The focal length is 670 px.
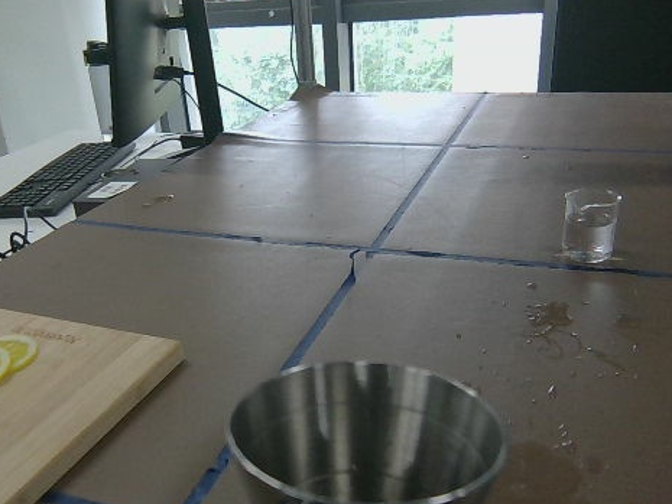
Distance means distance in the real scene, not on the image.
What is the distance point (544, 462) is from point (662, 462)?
0.069m

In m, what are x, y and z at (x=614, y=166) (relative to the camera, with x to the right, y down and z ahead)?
(0.370, -0.112, 0.919)

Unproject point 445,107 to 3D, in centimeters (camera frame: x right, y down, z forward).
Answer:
(20.8, -27.4, 130.9)

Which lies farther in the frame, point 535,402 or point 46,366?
point 46,366

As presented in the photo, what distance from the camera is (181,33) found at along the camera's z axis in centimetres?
127.2

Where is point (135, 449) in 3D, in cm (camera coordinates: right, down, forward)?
(-13.4, 13.2, 43.7)

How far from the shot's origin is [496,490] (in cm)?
38.9

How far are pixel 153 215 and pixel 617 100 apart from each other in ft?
2.890

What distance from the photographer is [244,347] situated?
55.1 cm

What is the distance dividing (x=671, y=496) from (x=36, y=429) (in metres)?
0.391

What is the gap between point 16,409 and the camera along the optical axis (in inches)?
17.85

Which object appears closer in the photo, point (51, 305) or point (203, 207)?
point (51, 305)

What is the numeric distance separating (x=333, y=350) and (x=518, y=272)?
0.215m

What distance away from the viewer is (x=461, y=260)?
2.228 feet

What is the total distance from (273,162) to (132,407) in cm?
61.5

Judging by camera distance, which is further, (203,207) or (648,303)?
(203,207)

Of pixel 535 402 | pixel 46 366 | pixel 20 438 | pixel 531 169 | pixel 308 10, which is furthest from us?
pixel 308 10

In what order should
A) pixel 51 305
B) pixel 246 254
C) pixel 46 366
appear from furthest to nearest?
pixel 246 254
pixel 51 305
pixel 46 366

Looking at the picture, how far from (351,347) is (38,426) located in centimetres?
24.1

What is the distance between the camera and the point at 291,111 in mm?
1358

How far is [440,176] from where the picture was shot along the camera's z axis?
92.6 centimetres

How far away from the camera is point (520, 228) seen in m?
0.743

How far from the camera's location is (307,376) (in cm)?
20.7
